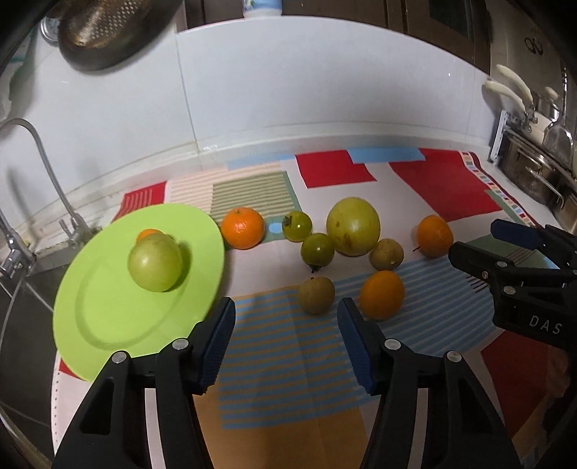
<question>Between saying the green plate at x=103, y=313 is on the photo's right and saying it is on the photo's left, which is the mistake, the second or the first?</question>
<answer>the first</answer>
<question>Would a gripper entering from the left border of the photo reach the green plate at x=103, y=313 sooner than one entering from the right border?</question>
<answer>yes</answer>
